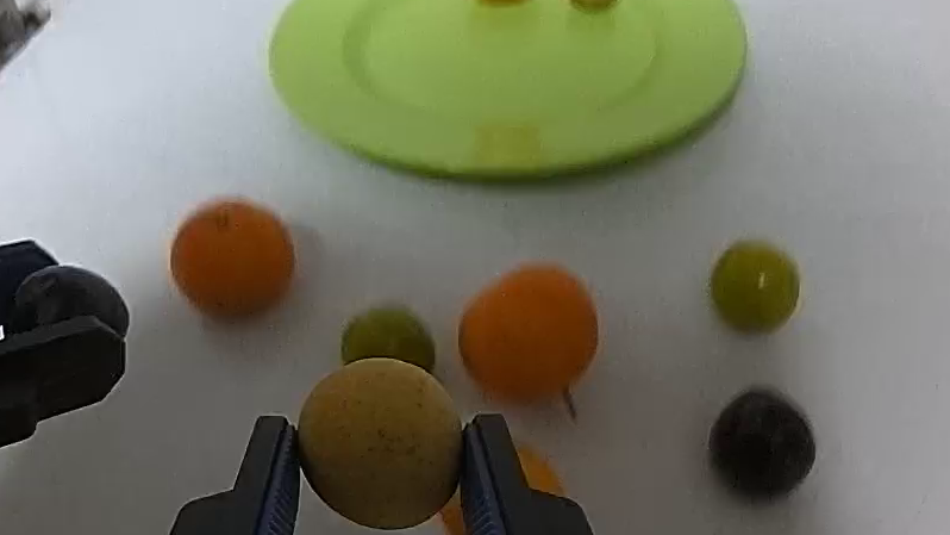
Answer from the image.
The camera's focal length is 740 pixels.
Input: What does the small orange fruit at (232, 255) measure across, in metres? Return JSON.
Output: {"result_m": 0.041}
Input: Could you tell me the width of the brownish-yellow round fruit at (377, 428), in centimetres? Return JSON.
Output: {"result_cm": 2.6}
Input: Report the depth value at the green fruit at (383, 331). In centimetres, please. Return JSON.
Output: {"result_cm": 20.6}
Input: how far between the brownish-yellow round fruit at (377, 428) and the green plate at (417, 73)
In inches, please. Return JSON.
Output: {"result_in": 9.5}
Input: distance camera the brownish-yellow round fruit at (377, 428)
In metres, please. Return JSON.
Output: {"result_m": 0.112}
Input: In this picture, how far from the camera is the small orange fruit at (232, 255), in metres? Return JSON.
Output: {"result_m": 0.231}
